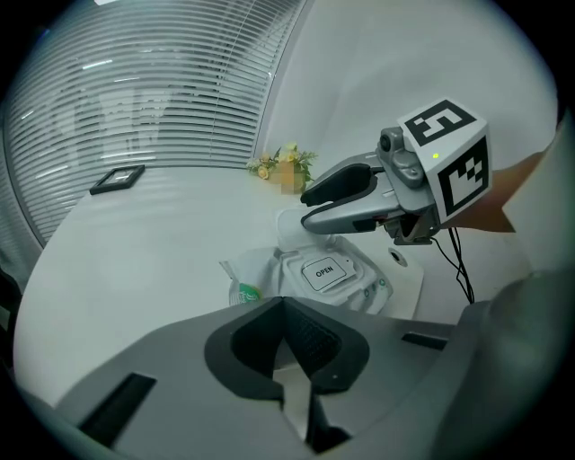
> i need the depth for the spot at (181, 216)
~0.202 meters
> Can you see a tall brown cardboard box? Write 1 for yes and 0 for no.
0
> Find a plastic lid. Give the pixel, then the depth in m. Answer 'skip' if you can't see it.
(290, 233), 0.147 meters
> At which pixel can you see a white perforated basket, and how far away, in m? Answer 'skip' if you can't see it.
skip
